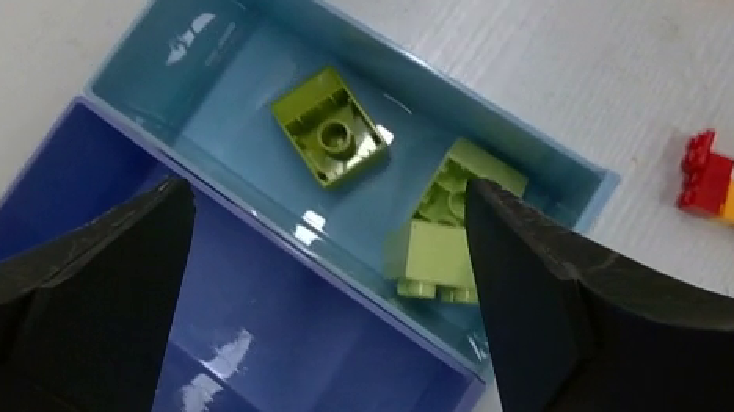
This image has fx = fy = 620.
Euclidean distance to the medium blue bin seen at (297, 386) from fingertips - 14.0 centimetres
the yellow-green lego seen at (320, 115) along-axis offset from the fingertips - 8.4 centimetres
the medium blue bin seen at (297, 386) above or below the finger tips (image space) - below
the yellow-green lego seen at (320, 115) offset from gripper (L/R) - left 0.5 centimetres
